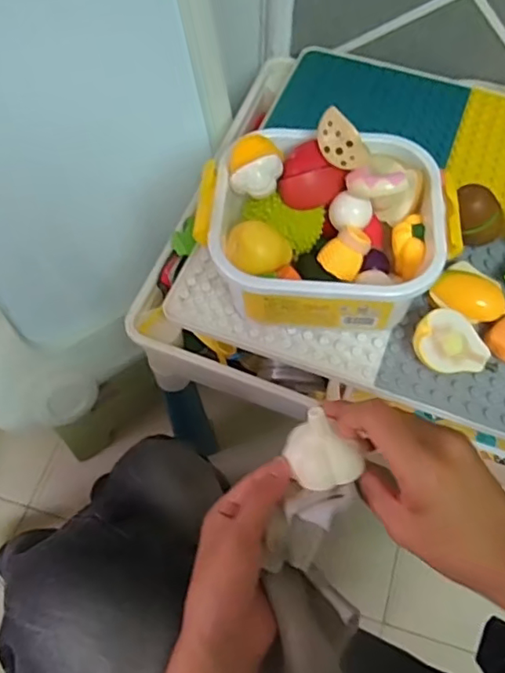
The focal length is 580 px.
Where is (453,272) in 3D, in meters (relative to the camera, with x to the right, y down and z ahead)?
(0.195, -0.061, 0.556)

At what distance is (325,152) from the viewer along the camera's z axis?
1.618 feet

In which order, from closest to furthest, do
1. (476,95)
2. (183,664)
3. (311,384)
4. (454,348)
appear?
1. (183,664)
2. (454,348)
3. (311,384)
4. (476,95)

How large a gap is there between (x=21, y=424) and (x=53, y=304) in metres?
0.167

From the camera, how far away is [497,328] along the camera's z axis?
522 mm

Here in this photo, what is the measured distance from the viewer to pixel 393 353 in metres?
0.530

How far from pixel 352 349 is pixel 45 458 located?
659 millimetres

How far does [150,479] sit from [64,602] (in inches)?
4.98

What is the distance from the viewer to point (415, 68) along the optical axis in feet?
2.369

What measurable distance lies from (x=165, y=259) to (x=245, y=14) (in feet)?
1.164

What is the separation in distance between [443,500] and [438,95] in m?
0.538

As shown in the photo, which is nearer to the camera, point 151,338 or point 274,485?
point 274,485

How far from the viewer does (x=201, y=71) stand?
69.6 cm

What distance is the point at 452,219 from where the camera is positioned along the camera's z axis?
47.4 centimetres

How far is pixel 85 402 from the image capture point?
82.9 centimetres

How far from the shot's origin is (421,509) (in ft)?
1.023

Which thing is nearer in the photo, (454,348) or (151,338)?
(454,348)

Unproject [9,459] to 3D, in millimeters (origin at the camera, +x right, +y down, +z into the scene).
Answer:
(-409, 210, 982)

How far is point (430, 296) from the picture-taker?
1.798ft

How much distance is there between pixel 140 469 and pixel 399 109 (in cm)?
49.6

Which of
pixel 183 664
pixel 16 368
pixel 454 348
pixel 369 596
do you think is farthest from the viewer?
pixel 369 596

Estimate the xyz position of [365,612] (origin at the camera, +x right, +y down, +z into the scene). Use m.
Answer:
(0.176, 0.428, 0.873)

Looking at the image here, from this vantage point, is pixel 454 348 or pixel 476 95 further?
pixel 476 95
